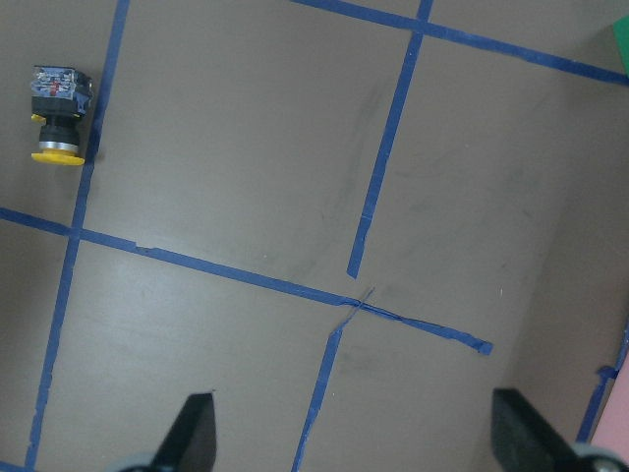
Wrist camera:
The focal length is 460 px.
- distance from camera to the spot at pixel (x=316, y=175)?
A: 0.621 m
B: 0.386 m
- B
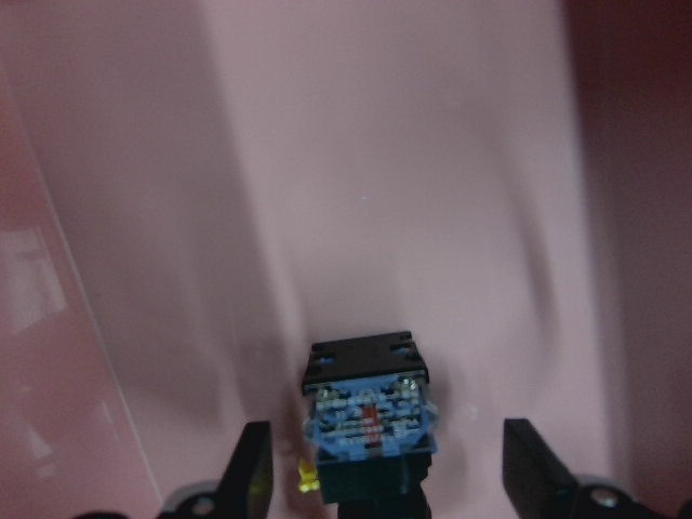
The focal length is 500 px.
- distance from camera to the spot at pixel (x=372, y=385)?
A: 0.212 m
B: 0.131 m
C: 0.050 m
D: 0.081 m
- B
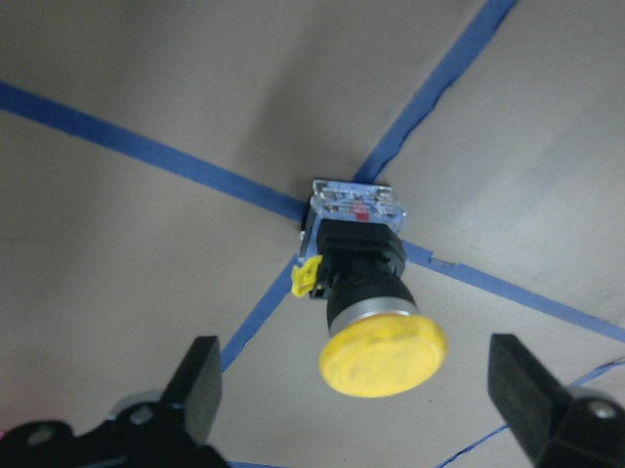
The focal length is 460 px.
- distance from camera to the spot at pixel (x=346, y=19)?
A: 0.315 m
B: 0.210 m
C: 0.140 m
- C
